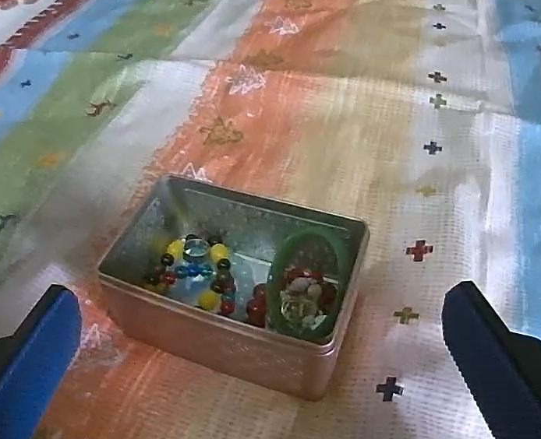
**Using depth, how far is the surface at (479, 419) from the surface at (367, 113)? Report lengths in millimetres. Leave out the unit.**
293

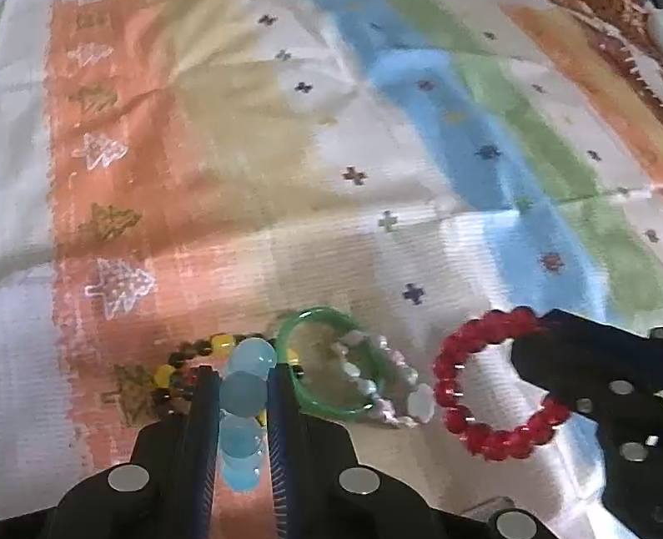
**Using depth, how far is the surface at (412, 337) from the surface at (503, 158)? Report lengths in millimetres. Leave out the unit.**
218

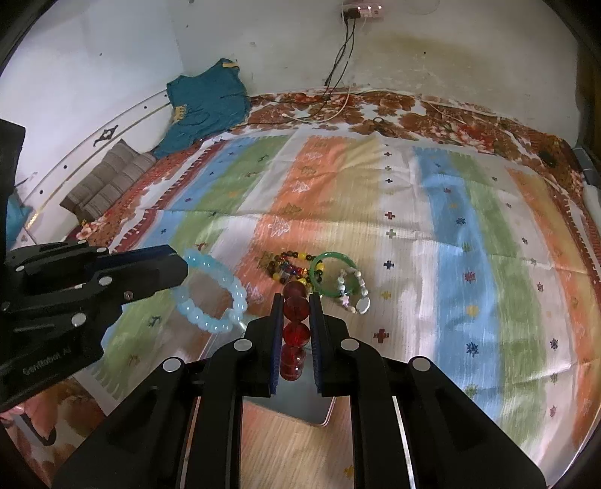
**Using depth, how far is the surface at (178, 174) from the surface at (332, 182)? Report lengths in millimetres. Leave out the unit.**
482

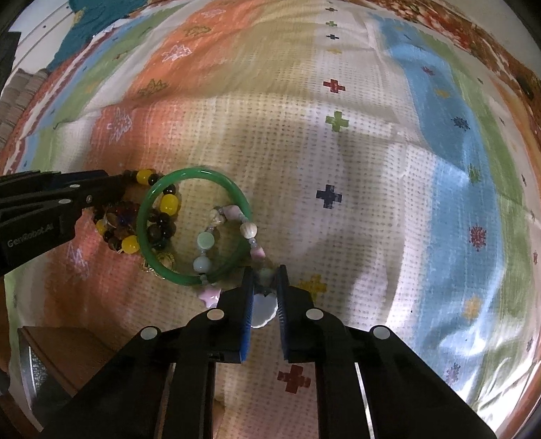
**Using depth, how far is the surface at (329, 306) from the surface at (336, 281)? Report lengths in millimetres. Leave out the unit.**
15

